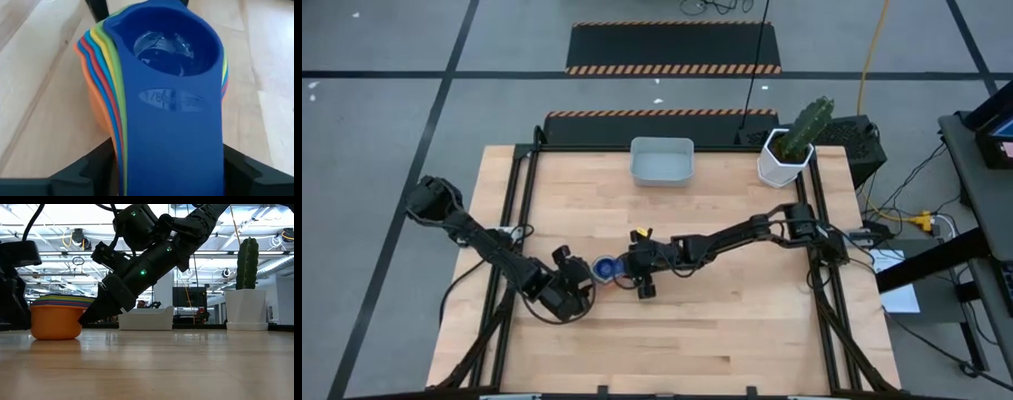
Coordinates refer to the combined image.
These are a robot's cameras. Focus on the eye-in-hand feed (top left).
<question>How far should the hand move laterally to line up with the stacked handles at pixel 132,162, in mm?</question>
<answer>left: 13</answer>
